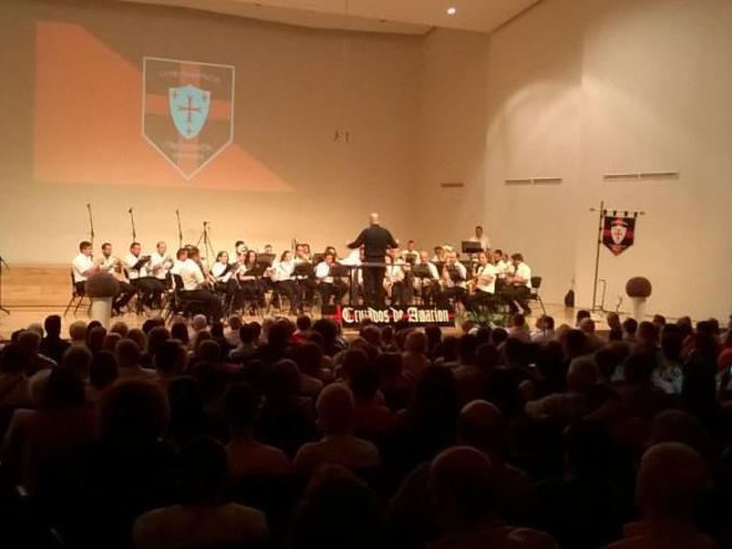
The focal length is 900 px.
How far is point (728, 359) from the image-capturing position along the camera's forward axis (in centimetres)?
710

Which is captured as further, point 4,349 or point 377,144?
point 377,144

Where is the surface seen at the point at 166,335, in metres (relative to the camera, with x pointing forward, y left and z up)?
(6.52, 1.46, -0.45)

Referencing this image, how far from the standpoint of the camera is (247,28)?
1903 cm

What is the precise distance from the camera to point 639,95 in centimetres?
1503

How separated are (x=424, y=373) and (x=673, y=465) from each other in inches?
65.3

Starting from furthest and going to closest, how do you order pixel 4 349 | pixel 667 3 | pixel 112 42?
1. pixel 112 42
2. pixel 667 3
3. pixel 4 349

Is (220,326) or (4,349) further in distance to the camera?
(220,326)

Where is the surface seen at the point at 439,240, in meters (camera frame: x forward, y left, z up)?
(20.30, -1.65, 0.77)

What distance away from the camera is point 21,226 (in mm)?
16850

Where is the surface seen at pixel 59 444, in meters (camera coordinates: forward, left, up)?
(3.88, 1.34, -0.74)

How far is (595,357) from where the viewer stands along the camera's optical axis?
223 inches

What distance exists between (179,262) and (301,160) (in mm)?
6519

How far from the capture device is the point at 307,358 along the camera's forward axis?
231 inches

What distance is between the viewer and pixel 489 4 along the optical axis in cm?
1733

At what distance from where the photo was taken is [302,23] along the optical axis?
19534mm

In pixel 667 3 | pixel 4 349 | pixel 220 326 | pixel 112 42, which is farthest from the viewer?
pixel 112 42

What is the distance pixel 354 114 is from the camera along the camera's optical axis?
66.6 ft

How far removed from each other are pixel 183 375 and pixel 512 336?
251 cm

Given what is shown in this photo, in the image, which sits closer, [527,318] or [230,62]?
[527,318]

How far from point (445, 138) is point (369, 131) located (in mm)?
1724

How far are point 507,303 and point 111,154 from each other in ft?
27.7

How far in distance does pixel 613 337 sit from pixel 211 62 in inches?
506
